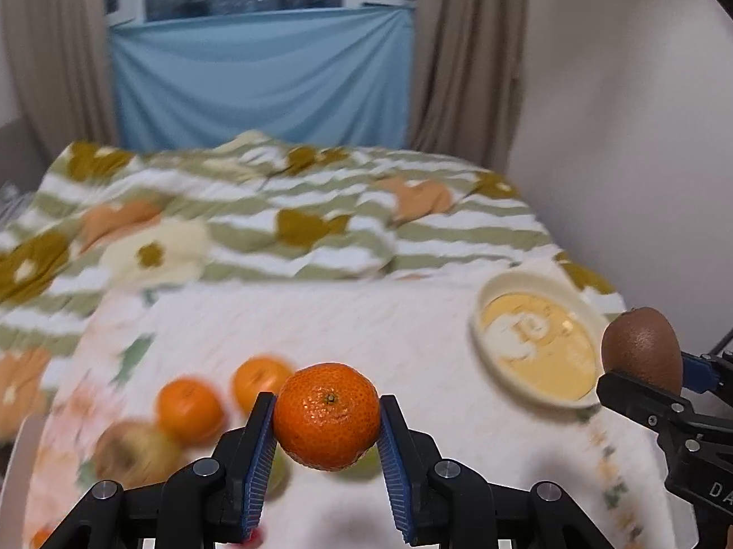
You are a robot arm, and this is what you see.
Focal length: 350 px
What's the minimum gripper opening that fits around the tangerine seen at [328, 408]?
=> Approximately 33 millimeters.
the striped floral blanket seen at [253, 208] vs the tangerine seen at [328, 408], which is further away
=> The striped floral blanket.
